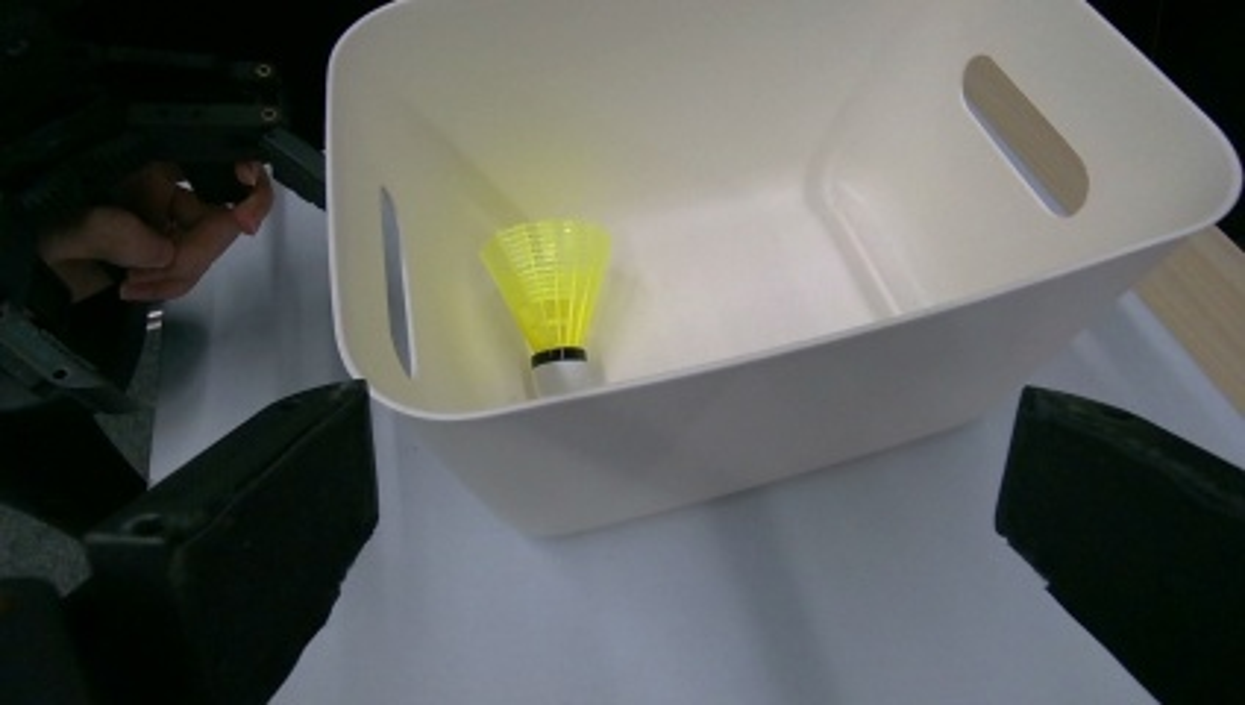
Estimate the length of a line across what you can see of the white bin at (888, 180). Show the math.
Physical size ≈ 22.9 cm
Edges: (333, 267), (1149, 267)
Size in the image = 1149 - 333 = 816 px
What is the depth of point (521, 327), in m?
0.311
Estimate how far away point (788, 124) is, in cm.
33.9
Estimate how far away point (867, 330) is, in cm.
15.6
